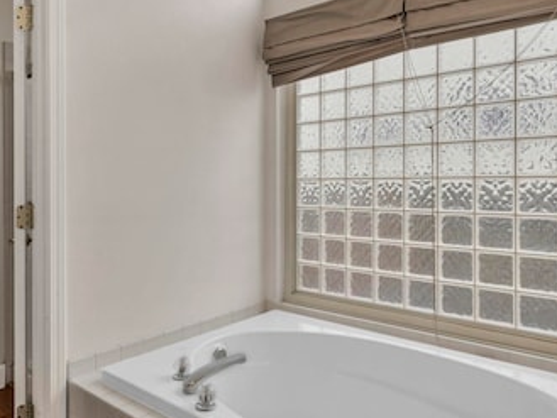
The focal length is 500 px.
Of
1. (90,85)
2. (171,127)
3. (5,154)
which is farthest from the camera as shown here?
(5,154)

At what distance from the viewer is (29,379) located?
179cm

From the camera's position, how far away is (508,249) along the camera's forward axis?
1.97m

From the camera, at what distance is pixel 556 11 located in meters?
1.72

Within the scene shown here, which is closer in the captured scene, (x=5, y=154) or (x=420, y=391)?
(x=420, y=391)

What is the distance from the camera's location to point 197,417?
1.46 metres

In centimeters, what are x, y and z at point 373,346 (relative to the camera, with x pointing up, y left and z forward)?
(-54, -37, 206)

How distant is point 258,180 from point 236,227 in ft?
0.95

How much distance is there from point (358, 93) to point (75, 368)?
167 cm

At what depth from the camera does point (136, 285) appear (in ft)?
6.58

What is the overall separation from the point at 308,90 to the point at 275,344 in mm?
1242

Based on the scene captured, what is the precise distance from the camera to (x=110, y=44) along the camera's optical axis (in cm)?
185

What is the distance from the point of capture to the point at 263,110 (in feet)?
8.48

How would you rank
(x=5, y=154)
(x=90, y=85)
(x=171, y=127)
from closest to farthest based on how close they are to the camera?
(x=90, y=85), (x=171, y=127), (x=5, y=154)

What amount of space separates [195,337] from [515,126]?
1.56 metres

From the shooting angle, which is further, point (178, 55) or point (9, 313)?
point (9, 313)

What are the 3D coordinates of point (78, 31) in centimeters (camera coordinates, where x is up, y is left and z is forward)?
(64, 72, 174)

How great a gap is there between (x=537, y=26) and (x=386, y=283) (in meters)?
1.20

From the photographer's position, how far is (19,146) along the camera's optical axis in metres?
1.72

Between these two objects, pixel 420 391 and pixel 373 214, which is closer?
pixel 420 391

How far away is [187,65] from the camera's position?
7.07 feet

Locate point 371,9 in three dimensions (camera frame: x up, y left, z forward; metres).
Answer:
(0.86, -0.40, 2.14)

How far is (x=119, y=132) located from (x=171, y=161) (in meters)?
0.28
